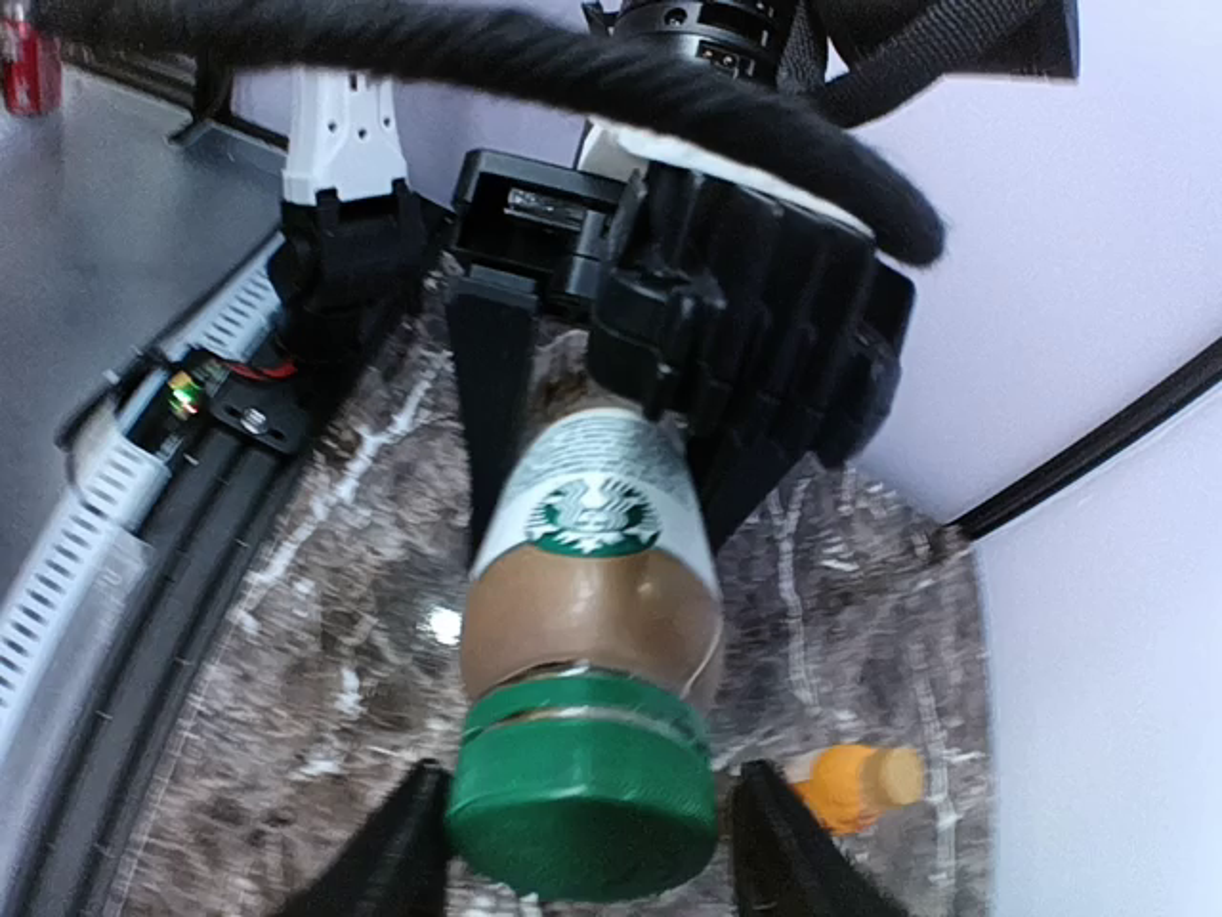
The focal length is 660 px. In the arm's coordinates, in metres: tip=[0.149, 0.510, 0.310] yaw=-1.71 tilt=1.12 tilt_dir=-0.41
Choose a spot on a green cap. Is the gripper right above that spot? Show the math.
Green cap: pixel (583, 801)
Where the gripper would land: (595, 792)
Offset right in the image ≈ -0.012 m
Offset up in the image ≈ -0.004 m
Image right, in the arm's axes = (cos(yaw), sin(yaw)) = (cos(-1.71), sin(-1.71)) = (-0.139, -0.990)
Image up, in the arm's axes = (-sin(yaw), cos(yaw)) = (0.990, -0.139)
Move = offset right · image right + offset up · image up = -0.012 · (-0.139, -0.990) + (-0.004) · (0.990, -0.139) = (-0.002, 0.012) m
Goal = tip + move = (0.149, 0.510) + (-0.002, 0.012) = (0.147, 0.522) m
Length of the move = √((-0.002)² + 0.012²) = 0.012 m
Lined up (within 0.02 m)? 0.012 < 0.02, so yes
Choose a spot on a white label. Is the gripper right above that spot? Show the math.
White label: pixel (600, 488)
Where the gripper would land: (595, 792)
Offset right in the image ≈ -0.003 m
Offset up in the image ≈ 0.051 m
Image right, in the arm's axes = (cos(yaw), sin(yaw)) = (cos(-1.71), sin(-1.71)) = (-0.139, -0.990)
Image up, in the arm's axes = (-sin(yaw), cos(yaw)) = (0.990, -0.139)
Move = offset right · image right + offset up · image up = -0.003 · (-0.139, -0.990) + 0.051 · (0.990, -0.139) = (0.051, -0.004) m
Goal = tip + move = (0.149, 0.510) + (0.051, -0.004) = (0.200, 0.506) m
Length of the move = √(0.051² + (-0.004)²) = 0.051 m
Lined up (within 0.02 m)? 0.051 ≥ 0.02, so no
